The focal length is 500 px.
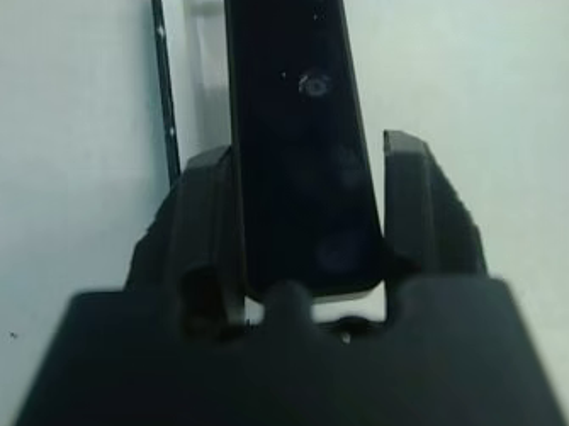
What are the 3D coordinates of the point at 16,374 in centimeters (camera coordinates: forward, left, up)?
(15.0, 7.6, -4.5)

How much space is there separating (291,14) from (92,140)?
82mm

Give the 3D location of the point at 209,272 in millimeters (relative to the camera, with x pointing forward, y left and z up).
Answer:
(79, 11, -9)

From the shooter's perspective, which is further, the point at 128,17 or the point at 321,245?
the point at 128,17

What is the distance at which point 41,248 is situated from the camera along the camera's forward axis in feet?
0.509

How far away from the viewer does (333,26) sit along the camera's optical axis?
110 mm

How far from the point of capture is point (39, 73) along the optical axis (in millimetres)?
164

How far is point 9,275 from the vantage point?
0.154 m

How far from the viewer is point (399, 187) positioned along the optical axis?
9.0cm

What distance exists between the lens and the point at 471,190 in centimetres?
16.4

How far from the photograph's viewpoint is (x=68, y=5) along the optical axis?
16.8 cm

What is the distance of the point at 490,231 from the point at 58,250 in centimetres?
13.4

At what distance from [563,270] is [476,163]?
0.043 meters

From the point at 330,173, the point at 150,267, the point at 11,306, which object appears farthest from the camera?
the point at 11,306

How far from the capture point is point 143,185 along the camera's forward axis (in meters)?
0.159

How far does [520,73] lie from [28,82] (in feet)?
0.546

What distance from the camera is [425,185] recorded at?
90mm

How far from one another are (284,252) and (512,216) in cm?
9.7

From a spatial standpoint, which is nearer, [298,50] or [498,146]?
[298,50]

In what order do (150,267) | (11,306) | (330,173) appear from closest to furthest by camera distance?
(150,267) < (330,173) < (11,306)

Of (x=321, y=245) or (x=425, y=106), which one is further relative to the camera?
(x=425, y=106)

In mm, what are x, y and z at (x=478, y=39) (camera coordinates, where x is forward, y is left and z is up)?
(173, -69, 62)

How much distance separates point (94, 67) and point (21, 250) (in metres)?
0.062
